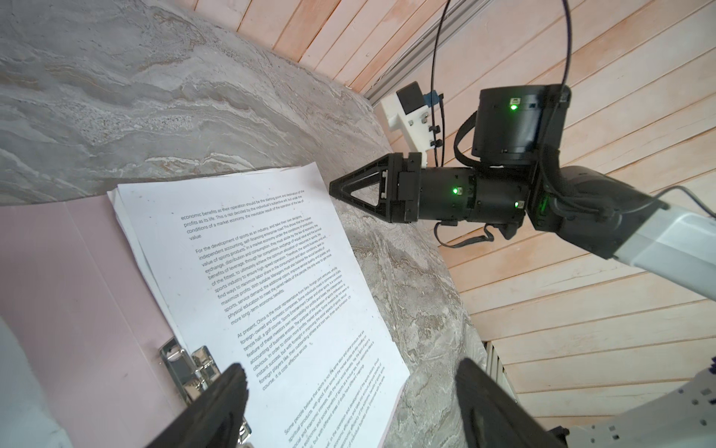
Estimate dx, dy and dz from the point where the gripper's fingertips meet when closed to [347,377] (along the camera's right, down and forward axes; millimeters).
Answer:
(-3, 97, 177)

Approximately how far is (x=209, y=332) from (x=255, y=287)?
0.167ft

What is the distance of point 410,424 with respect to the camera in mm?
324

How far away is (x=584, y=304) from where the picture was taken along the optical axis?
58.2 centimetres

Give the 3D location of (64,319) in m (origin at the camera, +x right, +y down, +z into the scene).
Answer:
(-0.158, 0.046, 0.138)

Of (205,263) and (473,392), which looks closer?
(473,392)

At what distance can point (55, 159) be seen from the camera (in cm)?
16.3

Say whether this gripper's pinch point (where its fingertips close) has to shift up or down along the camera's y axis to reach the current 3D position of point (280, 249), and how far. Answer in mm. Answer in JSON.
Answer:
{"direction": "up", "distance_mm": 32}

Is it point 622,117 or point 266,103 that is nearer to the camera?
point 266,103

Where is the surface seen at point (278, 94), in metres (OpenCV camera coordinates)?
(-0.111, -0.191, 0.378)

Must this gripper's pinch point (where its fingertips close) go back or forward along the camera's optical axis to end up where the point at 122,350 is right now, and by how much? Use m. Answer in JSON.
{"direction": "forward", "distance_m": 0.057}

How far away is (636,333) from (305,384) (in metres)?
0.738

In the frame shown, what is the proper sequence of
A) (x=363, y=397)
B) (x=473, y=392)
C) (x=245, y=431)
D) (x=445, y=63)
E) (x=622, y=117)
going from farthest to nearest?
1. (x=445, y=63)
2. (x=622, y=117)
3. (x=363, y=397)
4. (x=245, y=431)
5. (x=473, y=392)

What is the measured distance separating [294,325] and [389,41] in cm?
61.7

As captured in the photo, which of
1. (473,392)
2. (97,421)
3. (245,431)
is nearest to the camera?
(473,392)

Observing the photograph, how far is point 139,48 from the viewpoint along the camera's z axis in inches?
9.34

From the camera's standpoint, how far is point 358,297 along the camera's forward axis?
329 mm

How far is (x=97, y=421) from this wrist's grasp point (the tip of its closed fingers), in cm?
14.7

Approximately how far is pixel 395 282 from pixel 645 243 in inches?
11.35

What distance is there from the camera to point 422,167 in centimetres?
27.2

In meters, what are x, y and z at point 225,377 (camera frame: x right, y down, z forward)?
(-0.042, 0.046, 0.083)

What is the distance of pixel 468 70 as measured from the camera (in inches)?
24.30

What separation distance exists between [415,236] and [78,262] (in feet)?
1.731

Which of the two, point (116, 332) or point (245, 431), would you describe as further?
point (245, 431)

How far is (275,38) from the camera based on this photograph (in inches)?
17.22

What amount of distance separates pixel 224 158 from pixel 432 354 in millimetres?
422

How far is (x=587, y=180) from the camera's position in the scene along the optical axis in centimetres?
23.3
